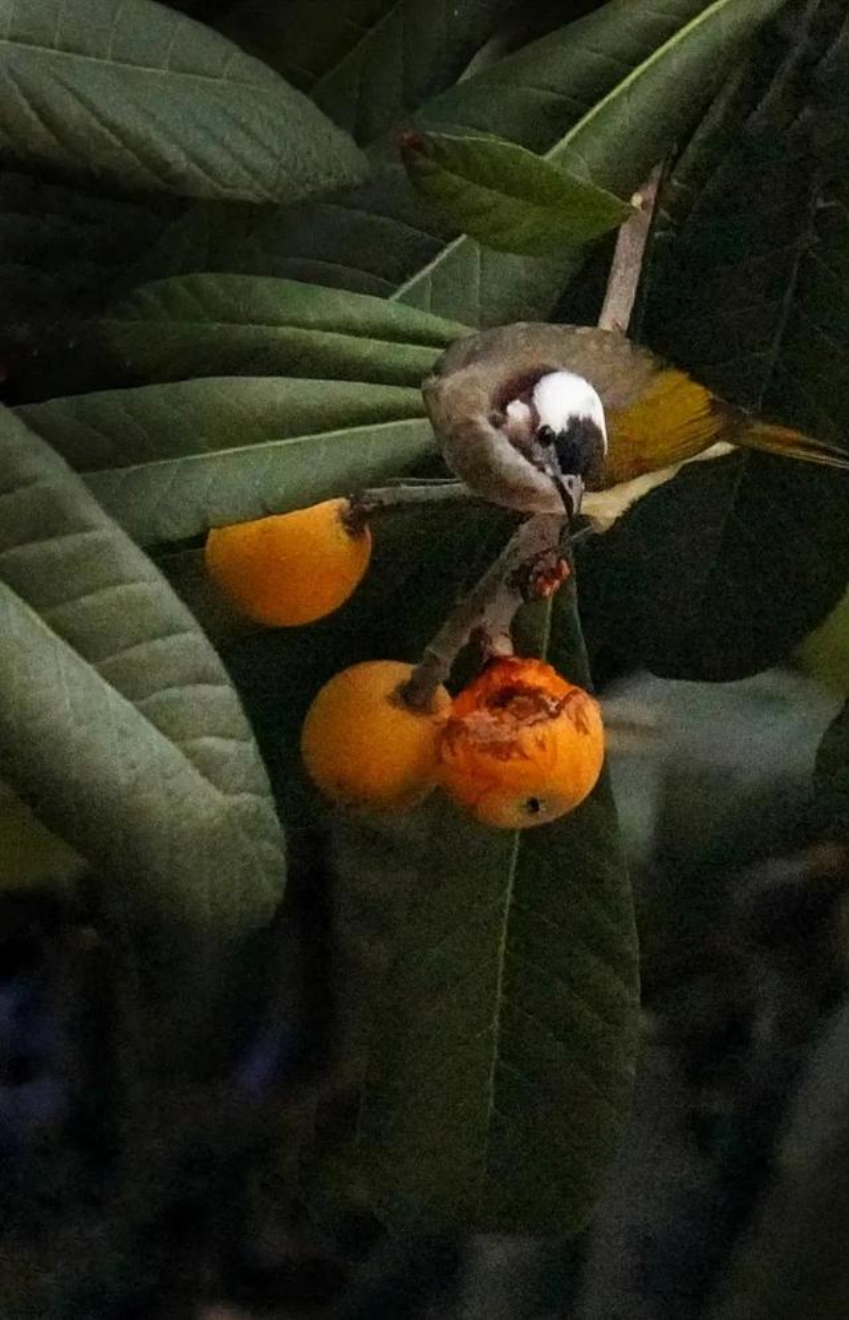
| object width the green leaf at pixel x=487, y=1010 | 0.07 m. |
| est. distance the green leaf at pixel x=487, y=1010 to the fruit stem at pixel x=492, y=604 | 0.12 m. |
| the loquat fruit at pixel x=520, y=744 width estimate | 0.04 m. |
